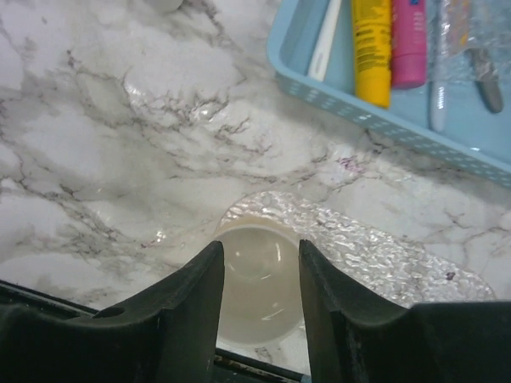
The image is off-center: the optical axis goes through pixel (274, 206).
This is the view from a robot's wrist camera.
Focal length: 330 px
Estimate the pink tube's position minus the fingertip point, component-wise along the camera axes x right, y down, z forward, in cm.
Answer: [11.8, -13.8, 12.6]
